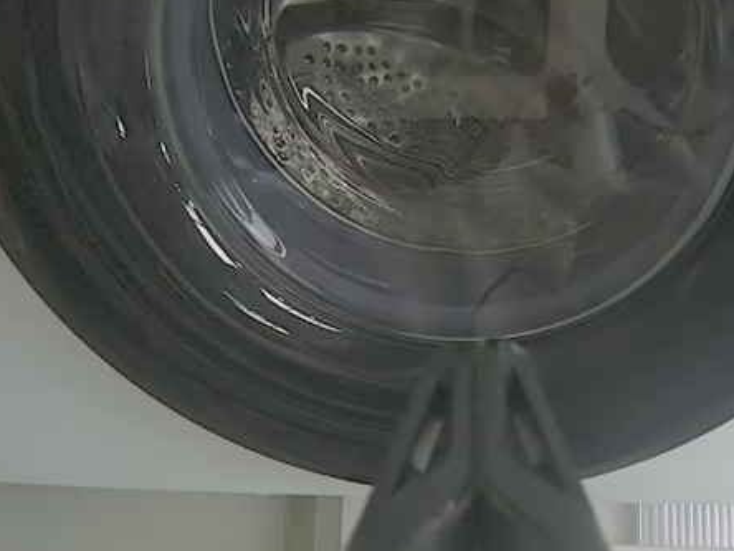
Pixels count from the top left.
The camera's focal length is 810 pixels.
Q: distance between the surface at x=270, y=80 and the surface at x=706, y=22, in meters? 0.239 m
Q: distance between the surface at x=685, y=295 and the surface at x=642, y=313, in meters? 0.028 m
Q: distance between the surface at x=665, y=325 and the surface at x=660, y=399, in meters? 0.046 m
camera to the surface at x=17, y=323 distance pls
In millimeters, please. 556 mm
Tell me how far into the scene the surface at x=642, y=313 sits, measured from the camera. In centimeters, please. 45.7 cm
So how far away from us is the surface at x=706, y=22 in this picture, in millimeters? 397 mm
